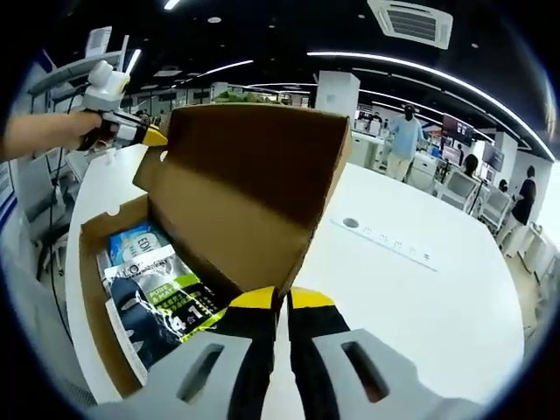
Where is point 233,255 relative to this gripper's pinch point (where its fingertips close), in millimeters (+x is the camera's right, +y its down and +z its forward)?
(-56, -10, 37)

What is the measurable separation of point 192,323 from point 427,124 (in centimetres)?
704.6

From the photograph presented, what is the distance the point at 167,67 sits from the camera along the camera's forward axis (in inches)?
146.46

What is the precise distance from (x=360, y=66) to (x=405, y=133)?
128.36 inches

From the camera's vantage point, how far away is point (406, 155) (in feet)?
6.68

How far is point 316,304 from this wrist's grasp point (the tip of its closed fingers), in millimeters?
44

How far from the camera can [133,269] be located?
16.4 centimetres

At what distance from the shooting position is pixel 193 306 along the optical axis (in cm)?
14.9

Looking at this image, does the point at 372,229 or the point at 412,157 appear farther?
the point at 412,157

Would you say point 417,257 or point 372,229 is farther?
point 372,229

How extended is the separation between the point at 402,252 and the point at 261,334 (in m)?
0.39

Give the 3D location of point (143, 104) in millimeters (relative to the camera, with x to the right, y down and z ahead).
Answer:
(-4773, -3574, 4341)

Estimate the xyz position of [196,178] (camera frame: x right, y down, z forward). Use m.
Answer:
(-0.108, -0.037, 0.217)

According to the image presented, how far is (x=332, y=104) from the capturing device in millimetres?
4834

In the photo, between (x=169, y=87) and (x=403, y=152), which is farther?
(x=169, y=87)

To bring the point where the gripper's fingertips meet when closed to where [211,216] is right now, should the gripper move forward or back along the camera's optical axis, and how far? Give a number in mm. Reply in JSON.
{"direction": "forward", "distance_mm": 61}

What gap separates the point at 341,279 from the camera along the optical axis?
273 millimetres

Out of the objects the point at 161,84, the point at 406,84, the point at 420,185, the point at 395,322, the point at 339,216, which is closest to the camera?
the point at 395,322

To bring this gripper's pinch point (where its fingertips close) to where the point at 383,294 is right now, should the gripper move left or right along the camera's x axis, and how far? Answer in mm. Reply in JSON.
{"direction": "right", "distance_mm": 157}

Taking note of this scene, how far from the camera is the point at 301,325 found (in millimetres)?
67

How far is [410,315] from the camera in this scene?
20.0cm

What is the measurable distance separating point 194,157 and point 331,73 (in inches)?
237.13

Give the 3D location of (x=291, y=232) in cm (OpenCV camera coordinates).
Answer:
(0.9, 2.1, 15.3)

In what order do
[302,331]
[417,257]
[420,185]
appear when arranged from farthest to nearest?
[420,185] → [417,257] → [302,331]

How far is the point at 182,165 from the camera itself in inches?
9.30

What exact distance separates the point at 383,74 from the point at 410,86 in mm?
1032

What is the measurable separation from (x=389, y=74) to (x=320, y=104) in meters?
2.40
